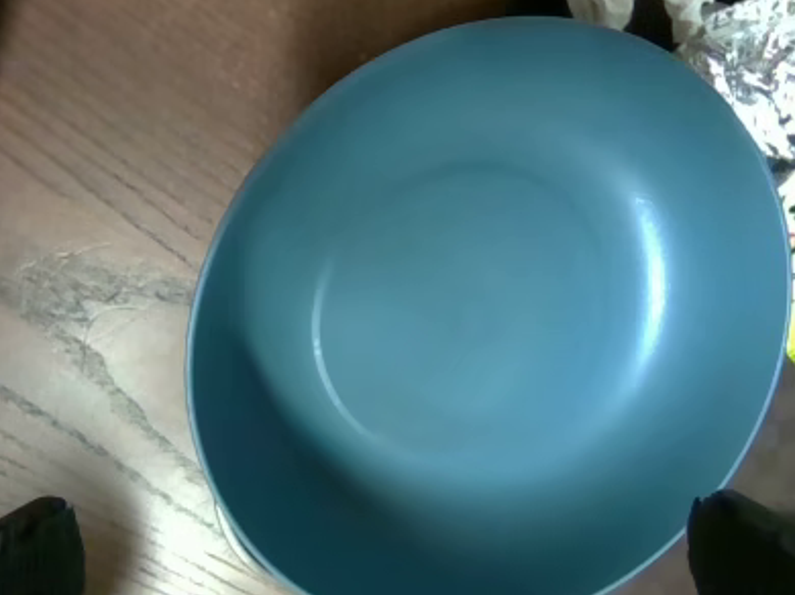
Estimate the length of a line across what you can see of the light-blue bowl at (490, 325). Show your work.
Real span ≈ 19.8 cm
Edges: (275, 574), (699, 82)
Apparent span = sqrt((699 - 275)^2 + (574 - 82)^2) = 649 px
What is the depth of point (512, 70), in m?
0.202
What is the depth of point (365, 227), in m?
0.233
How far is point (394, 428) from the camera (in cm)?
25.9
